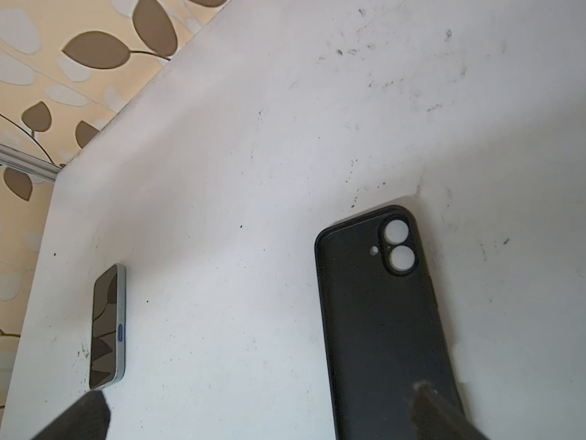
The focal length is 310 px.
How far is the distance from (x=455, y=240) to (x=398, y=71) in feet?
0.446

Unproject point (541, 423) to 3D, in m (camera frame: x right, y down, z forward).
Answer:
(0.117, 0.091, 0.157)

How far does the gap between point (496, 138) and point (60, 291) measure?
0.679 metres

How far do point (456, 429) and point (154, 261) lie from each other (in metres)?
0.374

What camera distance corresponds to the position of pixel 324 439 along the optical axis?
20.6cm

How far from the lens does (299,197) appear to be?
0.277 meters

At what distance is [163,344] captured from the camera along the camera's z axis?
1.063 feet

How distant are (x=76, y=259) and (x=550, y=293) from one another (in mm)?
645

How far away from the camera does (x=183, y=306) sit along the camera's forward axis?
1.059ft

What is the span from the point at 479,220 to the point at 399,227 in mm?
45

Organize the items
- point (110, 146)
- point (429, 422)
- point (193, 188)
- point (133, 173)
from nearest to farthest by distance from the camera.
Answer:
point (429, 422), point (193, 188), point (133, 173), point (110, 146)

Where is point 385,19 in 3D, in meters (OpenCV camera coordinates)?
(0.077, -0.160, 0.282)

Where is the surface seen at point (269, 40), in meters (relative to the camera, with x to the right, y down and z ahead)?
(-0.031, -0.199, 0.374)

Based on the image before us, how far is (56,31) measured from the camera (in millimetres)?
492

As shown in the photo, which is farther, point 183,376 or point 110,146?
point 110,146

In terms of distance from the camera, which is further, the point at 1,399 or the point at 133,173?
the point at 1,399

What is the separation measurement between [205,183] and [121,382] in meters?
0.250

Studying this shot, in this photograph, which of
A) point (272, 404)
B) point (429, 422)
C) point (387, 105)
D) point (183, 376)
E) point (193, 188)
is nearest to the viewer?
point (429, 422)

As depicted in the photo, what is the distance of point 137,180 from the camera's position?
0.476m

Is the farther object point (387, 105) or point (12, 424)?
point (12, 424)

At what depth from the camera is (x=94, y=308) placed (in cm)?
41.4

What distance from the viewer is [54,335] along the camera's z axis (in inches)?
19.57

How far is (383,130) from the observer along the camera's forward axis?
25.1 cm
